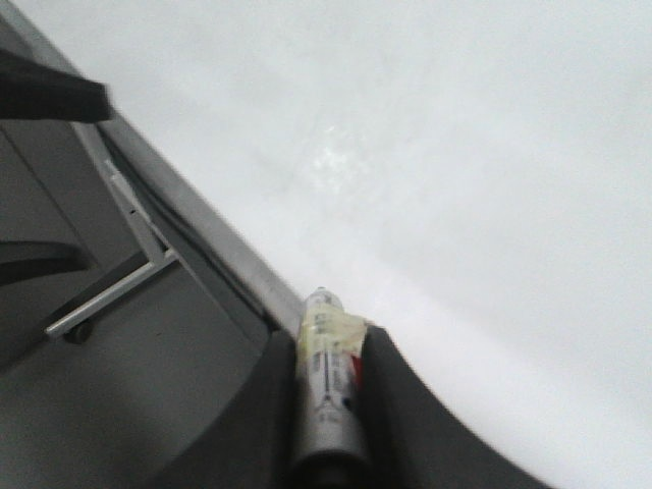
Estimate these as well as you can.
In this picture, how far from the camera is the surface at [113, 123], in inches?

15.7 inches.

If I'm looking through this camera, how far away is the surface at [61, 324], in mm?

1218 millimeters.

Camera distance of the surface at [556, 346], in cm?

21.1 centimeters.

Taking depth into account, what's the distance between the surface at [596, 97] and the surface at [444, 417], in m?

0.182 meters.

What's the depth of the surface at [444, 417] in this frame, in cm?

7.7 centimeters.

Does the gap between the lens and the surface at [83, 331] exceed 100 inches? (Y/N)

N.

